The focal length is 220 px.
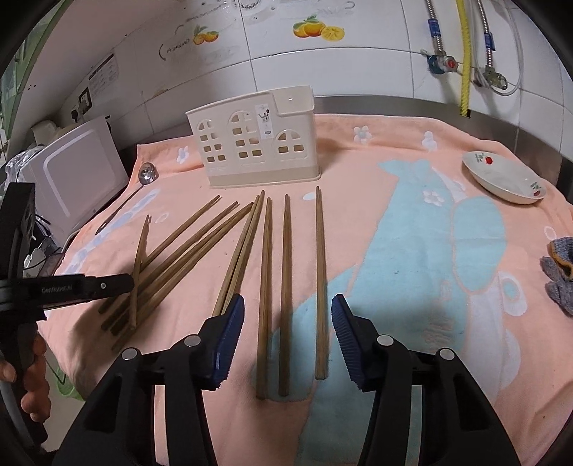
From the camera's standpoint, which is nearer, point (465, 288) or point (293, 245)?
point (465, 288)

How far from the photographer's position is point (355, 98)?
13.45 inches

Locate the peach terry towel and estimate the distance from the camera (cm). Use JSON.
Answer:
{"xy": [376, 229], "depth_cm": 21.8}

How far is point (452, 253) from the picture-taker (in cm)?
17.1

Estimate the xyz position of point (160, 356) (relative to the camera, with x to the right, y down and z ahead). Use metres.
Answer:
(-0.048, 0.043, 0.066)

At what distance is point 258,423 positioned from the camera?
0.334 ft

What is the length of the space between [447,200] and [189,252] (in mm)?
335

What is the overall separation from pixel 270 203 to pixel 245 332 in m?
0.18

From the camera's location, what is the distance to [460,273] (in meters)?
0.15

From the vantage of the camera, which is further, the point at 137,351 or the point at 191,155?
the point at 191,155

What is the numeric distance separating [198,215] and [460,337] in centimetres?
33.0

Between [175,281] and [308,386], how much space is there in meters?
0.16

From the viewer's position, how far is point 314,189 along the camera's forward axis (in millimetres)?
301

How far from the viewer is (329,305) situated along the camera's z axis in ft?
0.53

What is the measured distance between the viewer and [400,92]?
1.064 ft

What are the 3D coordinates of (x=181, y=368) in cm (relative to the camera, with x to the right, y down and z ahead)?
(-3.6, 4.3, 6.1)

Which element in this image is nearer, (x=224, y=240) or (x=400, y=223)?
(x=400, y=223)

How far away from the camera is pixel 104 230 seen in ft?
1.15
